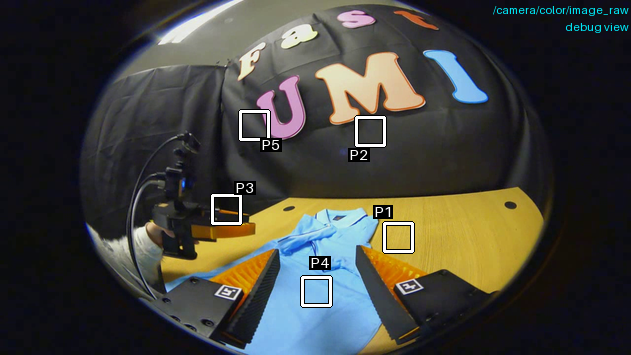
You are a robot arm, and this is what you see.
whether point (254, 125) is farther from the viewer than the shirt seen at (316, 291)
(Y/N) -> Y.
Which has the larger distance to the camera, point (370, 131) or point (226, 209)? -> Point (226, 209).
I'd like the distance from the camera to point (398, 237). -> 309 millimeters.
